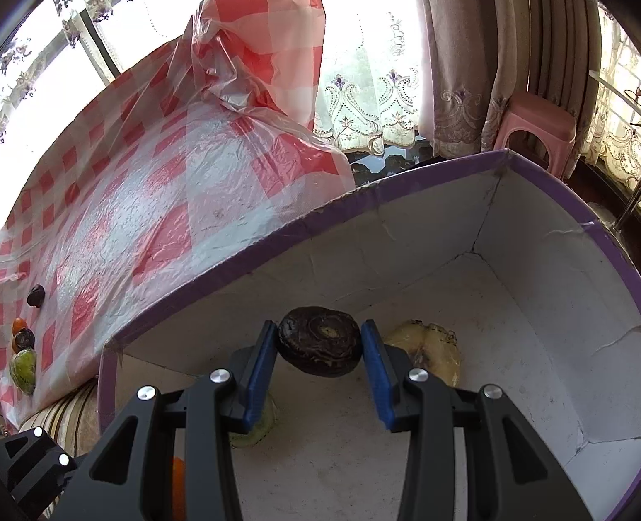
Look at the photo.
Q: I want to know how far the point at 303,318 is from the point at 535,232. Give it in centimeters.
A: That's roughly 16.8 cm.
Q: Depth of the point at 535,232 minus depth of the point at 374,371, in centimeters?
A: 4.5 cm, approximately.
Q: Estimate how far the point at 387,232 lies from the point at 106,223 in the physical scene. Give it in centimeters.
A: Roughly 29.4 cm.
Q: Is the point at 387,232 further away from the camera than the point at 303,318?
A: yes
